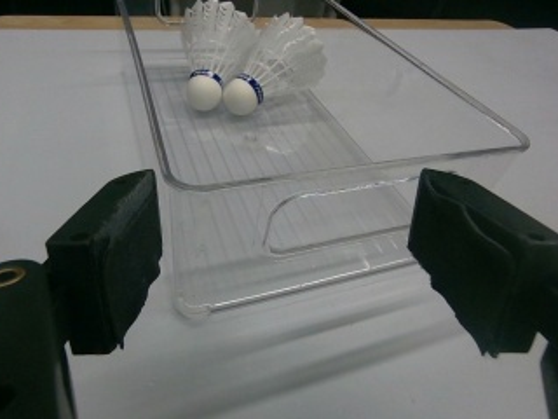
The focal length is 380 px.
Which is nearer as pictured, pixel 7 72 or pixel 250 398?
pixel 250 398

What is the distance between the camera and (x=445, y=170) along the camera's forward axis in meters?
0.153

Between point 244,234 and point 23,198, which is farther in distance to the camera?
point 23,198

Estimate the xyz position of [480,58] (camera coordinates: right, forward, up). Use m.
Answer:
(0.253, 0.488, 0.190)

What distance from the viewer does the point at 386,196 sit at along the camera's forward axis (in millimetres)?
200

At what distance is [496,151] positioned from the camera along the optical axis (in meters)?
0.155

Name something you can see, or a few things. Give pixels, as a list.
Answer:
- clear tray (344, 164)

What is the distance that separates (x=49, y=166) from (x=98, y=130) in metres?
0.046

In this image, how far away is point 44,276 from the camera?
6.7cm

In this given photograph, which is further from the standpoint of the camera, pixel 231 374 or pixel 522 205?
pixel 522 205

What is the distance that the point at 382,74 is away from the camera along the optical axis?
0.255 m

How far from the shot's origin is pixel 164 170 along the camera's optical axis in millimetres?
116

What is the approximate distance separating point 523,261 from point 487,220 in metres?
0.012

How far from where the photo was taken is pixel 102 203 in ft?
0.266

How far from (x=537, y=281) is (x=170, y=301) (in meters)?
0.140

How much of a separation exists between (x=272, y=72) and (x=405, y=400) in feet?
0.731

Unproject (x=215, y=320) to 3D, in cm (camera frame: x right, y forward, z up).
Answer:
(-2.8, 16.6, -4.9)

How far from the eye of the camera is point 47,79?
11.41 inches
